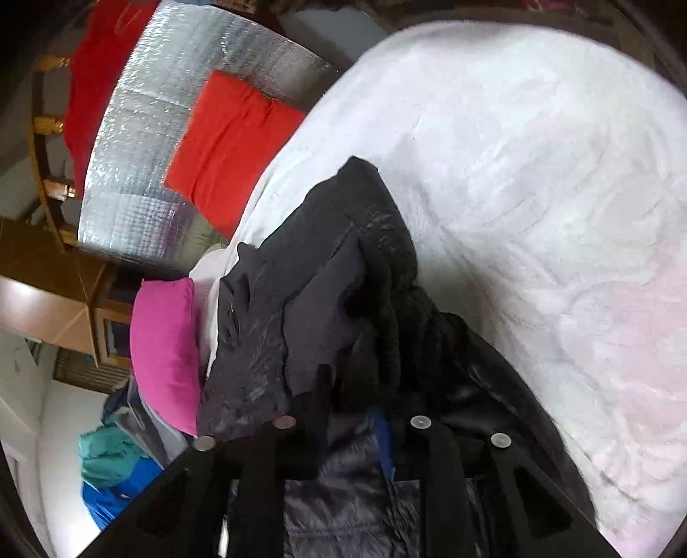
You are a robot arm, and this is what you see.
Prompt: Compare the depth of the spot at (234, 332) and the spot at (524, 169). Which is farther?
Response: The spot at (234, 332).

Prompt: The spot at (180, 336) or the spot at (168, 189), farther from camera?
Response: The spot at (168, 189).

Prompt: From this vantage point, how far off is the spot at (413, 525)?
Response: 10.6 centimetres.

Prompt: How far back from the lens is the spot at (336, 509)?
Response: 14.9 centimetres.

